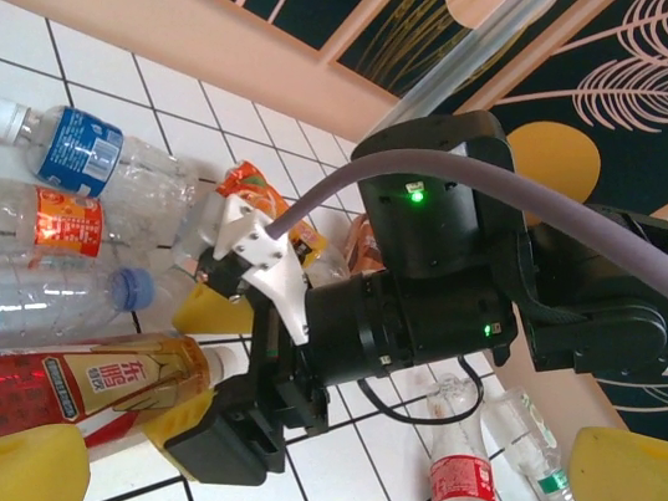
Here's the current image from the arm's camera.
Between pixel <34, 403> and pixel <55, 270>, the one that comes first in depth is pixel <34, 403>.
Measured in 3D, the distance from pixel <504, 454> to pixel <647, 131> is 520 millimeters.
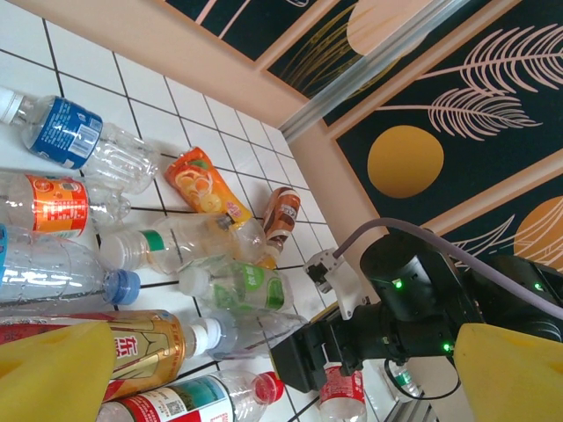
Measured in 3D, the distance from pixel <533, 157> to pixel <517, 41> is 248 millimeters.
